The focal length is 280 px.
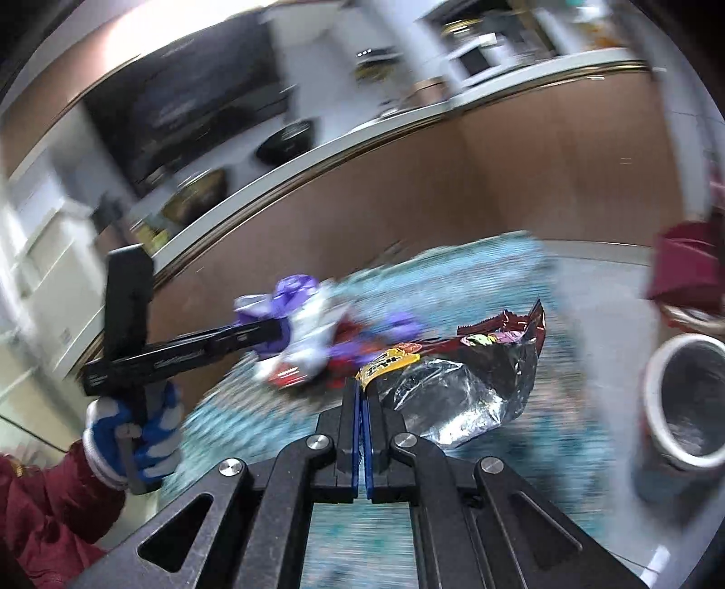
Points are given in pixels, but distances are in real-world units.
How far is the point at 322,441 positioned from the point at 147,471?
0.208 metres

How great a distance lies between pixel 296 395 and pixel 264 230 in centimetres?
48.5

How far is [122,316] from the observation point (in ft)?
0.466

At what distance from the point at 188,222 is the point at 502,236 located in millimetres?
904

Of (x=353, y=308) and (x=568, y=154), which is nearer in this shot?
(x=353, y=308)

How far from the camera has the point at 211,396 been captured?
53.0cm

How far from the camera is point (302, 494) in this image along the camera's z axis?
62 mm

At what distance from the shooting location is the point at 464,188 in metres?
0.999

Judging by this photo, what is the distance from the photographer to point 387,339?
34.2cm

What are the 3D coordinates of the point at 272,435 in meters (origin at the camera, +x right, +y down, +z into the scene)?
(-0.114, 0.159, 0.333)

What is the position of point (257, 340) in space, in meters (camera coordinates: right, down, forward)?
(-0.079, 0.020, 0.209)

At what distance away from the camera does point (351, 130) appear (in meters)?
1.292

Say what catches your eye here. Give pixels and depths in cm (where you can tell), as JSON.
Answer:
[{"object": "bin", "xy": [684, 403]}, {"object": "brown snack bag", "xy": [458, 381], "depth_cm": 12.6}]

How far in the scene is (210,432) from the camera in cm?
41.4

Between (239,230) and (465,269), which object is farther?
(239,230)

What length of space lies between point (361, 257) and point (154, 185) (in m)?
1.074

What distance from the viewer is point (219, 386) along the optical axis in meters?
0.550

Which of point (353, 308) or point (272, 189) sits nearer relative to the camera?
point (353, 308)
